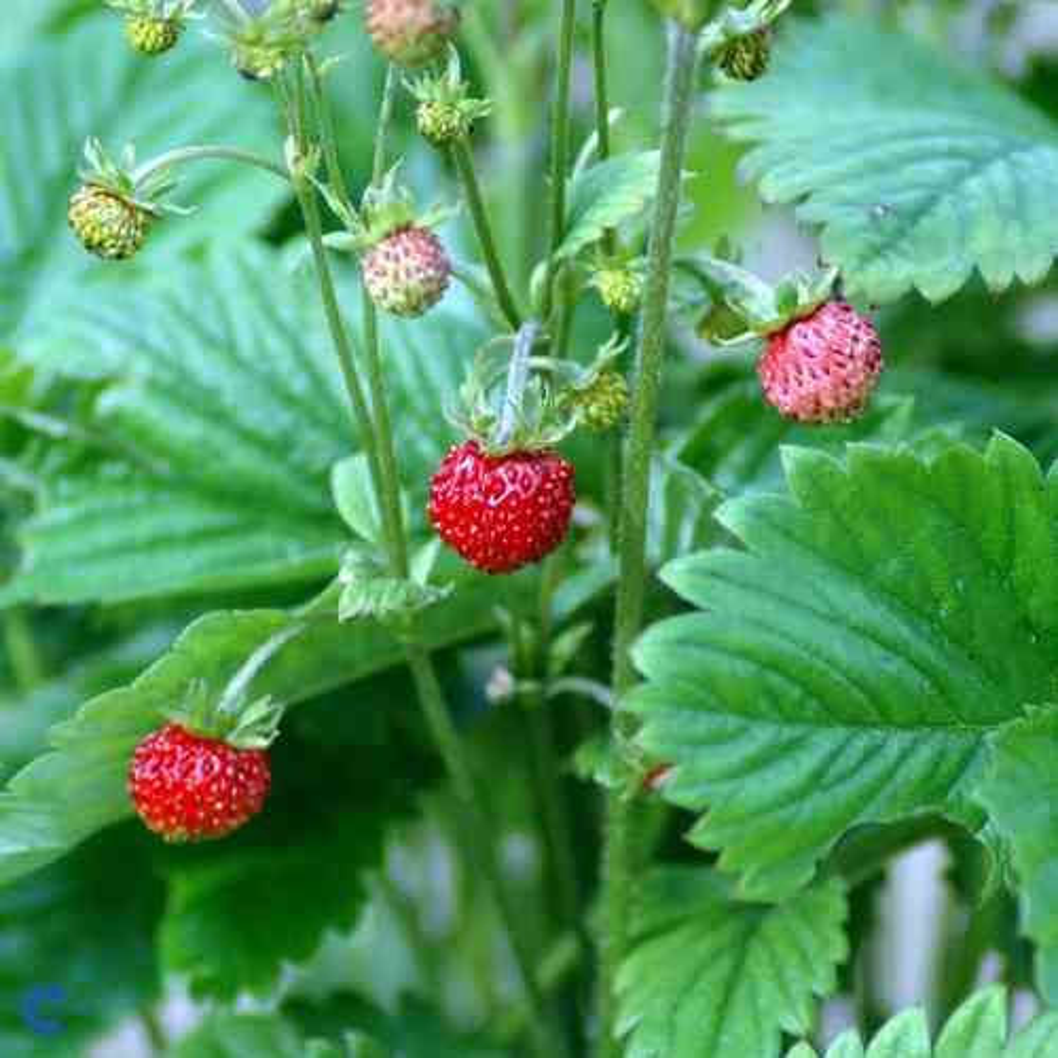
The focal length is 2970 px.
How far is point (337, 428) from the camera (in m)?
0.360
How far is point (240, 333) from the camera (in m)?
0.368
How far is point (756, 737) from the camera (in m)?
0.269
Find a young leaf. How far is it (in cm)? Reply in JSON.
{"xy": [608, 197], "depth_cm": 27.6}
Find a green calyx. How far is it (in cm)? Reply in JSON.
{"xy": [752, 299], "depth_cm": 27.5}
